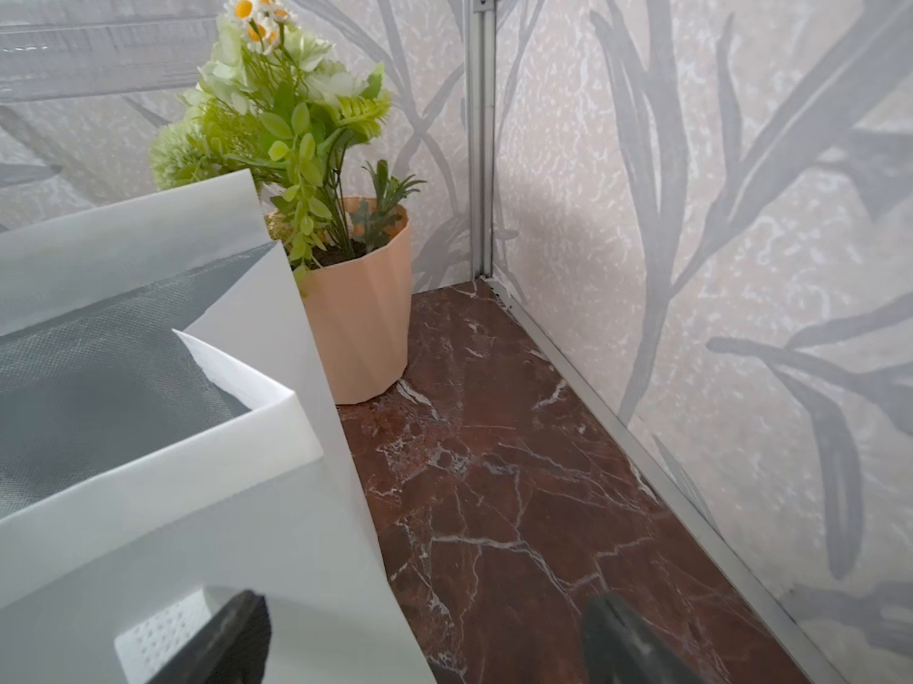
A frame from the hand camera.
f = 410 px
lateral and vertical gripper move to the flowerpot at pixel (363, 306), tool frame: 6.5 centimeters left and 4.5 centimeters down
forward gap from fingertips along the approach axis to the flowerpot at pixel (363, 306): 34.3 centimeters
